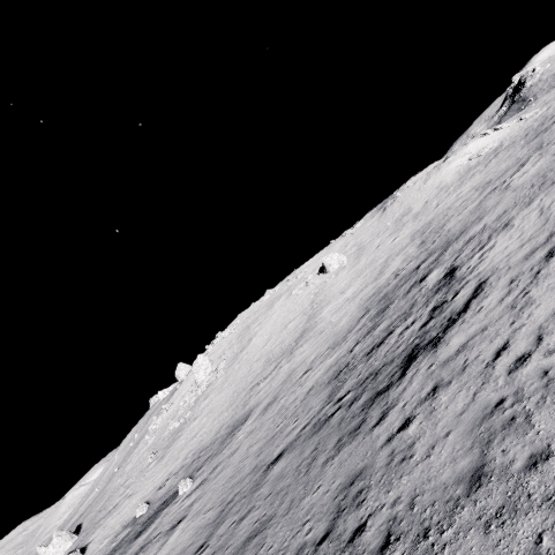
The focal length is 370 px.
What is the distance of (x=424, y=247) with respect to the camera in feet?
102

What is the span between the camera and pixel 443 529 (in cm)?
708

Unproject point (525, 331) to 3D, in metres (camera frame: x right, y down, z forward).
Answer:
(6.41, 1.37, 10.32)

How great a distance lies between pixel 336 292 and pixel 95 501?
150 ft

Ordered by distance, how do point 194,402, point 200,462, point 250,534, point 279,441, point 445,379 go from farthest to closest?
point 194,402 > point 200,462 > point 279,441 > point 250,534 > point 445,379

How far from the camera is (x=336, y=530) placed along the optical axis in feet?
30.8

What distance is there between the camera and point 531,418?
25.2 ft

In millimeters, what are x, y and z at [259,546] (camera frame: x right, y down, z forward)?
(-602, 7921, 11554)

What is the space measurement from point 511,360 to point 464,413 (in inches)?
71.0

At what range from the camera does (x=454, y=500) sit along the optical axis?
24.4 ft

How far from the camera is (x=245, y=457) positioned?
20.9 metres

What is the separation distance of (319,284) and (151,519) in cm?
3219

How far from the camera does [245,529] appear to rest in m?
13.3

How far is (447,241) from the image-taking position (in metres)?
26.8

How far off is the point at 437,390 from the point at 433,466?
2967 millimetres

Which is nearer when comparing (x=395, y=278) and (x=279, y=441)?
(x=279, y=441)

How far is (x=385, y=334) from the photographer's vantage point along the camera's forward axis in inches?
782

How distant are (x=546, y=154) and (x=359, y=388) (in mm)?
22617

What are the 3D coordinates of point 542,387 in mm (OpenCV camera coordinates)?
(5346, 2190, 8158)

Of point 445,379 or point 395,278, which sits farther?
point 395,278

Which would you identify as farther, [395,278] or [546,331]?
[395,278]

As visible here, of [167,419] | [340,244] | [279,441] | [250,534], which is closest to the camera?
[250,534]

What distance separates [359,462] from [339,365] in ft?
34.6
